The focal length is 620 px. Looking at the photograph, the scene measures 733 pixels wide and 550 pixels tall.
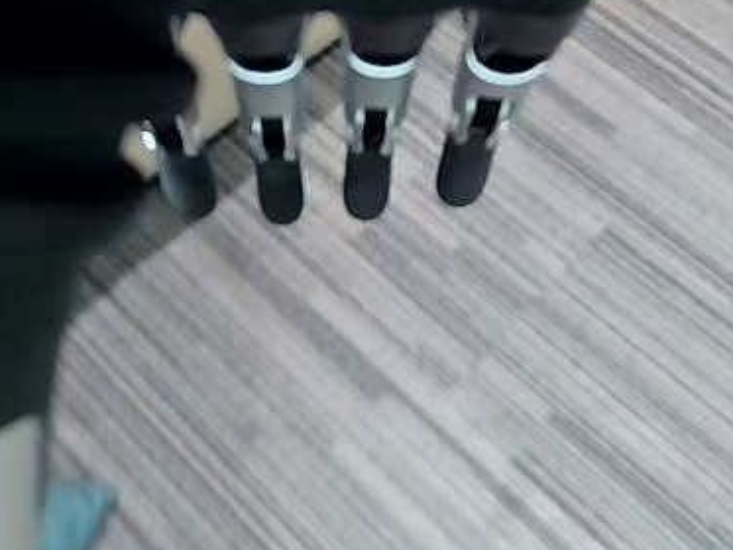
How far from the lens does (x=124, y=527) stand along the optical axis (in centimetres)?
55.5

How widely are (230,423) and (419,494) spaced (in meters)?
0.194

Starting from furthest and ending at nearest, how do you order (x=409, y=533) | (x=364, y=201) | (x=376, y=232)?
1. (x=376, y=232)
2. (x=409, y=533)
3. (x=364, y=201)

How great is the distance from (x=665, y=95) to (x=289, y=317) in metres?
0.507

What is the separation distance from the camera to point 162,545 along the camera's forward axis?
1.806 feet

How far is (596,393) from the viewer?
24.37 inches

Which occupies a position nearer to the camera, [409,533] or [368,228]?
[409,533]

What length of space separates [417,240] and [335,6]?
602 millimetres

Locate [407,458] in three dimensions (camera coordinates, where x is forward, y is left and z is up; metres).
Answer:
(0.589, -0.039, -0.177)

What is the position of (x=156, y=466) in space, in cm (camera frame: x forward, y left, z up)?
(57.7, 20.3, -18.5)

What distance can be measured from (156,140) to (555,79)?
703 millimetres

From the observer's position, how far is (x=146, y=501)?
565 mm

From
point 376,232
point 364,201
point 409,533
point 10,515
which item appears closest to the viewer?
point 10,515

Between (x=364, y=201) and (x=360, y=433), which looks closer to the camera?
(x=364, y=201)

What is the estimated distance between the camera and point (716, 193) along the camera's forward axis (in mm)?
710

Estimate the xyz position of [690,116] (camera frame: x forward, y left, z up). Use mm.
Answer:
(749, -368, 179)

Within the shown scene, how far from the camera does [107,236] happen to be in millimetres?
63

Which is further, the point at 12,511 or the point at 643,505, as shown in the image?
the point at 643,505

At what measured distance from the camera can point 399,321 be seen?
64.4 cm

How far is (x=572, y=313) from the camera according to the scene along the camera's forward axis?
65.2 cm

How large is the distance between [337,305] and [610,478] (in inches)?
12.23

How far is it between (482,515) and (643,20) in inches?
24.53

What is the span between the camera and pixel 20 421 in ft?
0.203
